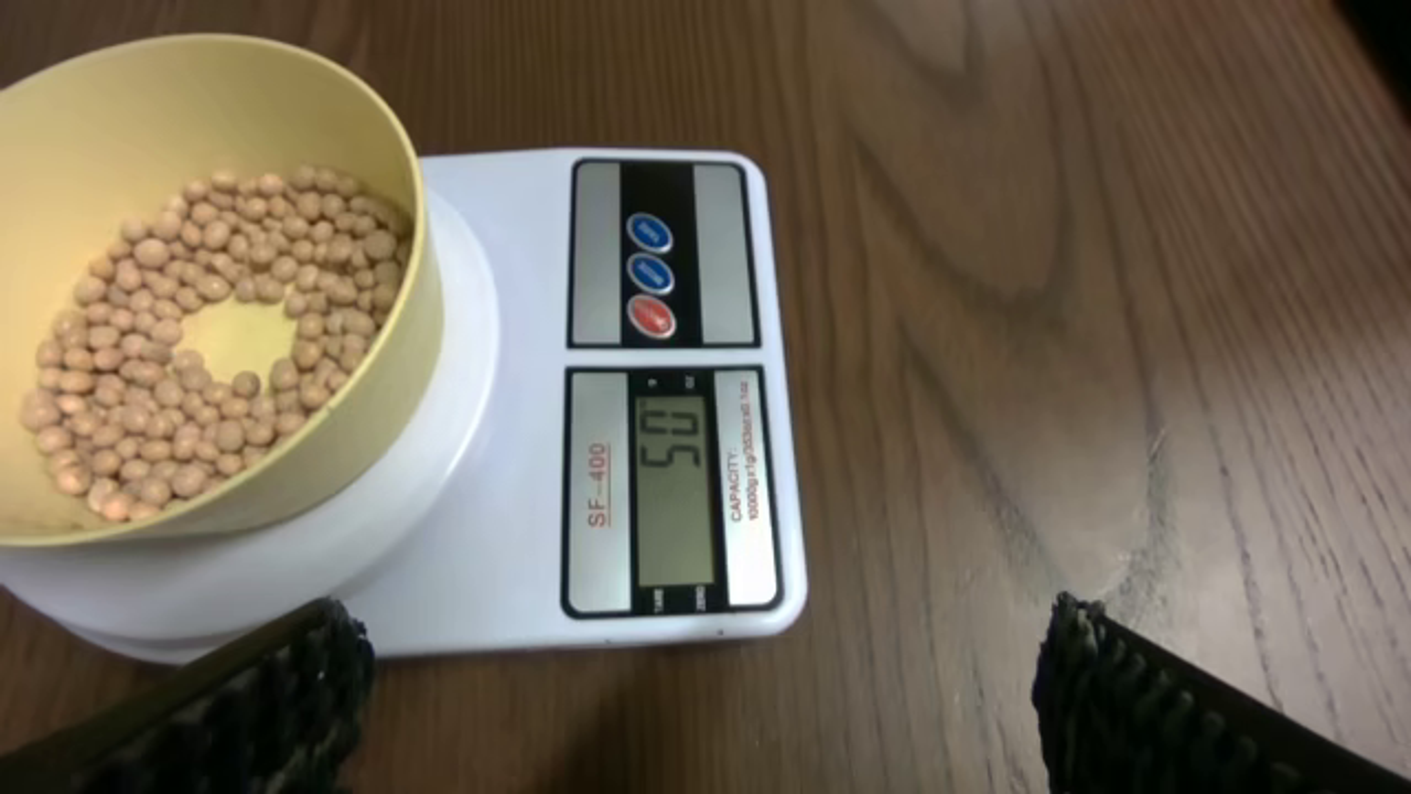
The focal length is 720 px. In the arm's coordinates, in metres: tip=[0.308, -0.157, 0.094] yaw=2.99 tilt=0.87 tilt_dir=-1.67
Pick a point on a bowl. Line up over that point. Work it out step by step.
Bowl: at (155, 111)
Where the gripper would land: (730, 681)
Gap right in the image ≈ -0.141 m
Gap up in the image ≈ 0.128 m
Image right, in the arm's axes = (cos(yaw), sin(yaw)) = (cos(2.99), sin(2.99)) = (-0.989, 0.151)
Image up, in the arm's axes = (-sin(yaw), cos(yaw)) = (-0.151, -0.989)
Move = gap right · image right + gap up · image up = -0.141 · (-0.989, 0.151) + 0.128 · (-0.151, -0.989) = (0.120, -0.148) m
Goal = tip + move = (0.308, -0.157) + (0.120, -0.148) = (0.428, -0.305) m
Length of the move = √(0.120² + (-0.148)²) = 0.191 m
Lined up already (within 0.02 m)? 0.191 ≥ 0.02, so no
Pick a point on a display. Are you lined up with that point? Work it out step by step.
Display: at (673, 543)
Where the gripper would land: (730, 681)
Gap right in the image ≈ -0.014 m
Gap up in the image ≈ 0.032 m
Image right, in the arm's axes = (cos(yaw), sin(yaw)) = (cos(2.99), sin(2.99)) = (-0.989, 0.151)
Image up, in the arm's axes = (-sin(yaw), cos(yaw)) = (-0.151, -0.989)
Move = gap right · image right + gap up · image up = -0.014 · (-0.989, 0.151) + 0.032 · (-0.151, -0.989) = (0.009, -0.034) m
Goal = tip + move = (0.308, -0.157) + (0.009, -0.034) = (0.317, -0.191) m
Length of the move = √(0.009² + (-0.034)²) = 0.035 m
Lined up (within 0.02 m)? 0.035 ≥ 0.02, so no
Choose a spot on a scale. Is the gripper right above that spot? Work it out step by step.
Scale: at (569, 510)
Where the gripper would land: (730, 681)
Gap right in the image ≈ -0.041 m
Gap up in the image ≈ 0.040 m
Image right, in the arm's axes = (cos(yaw), sin(yaw)) = (cos(2.99), sin(2.99)) = (-0.989, 0.151)
Image up, in the arm's axes = (-sin(yaw), cos(yaw)) = (-0.151, -0.989)
Move = gap right · image right + gap up · image up = -0.041 · (-0.989, 0.151) + 0.040 · (-0.151, -0.989) = (0.035, -0.046) m
Goal = tip + move = (0.308, -0.157) + (0.035, -0.046) = (0.343, -0.203) m
Length of the move = √(0.035² + (-0.046)²) = 0.058 m
Lined up (within 0.02 m)? 0.058 ≥ 0.02, so no
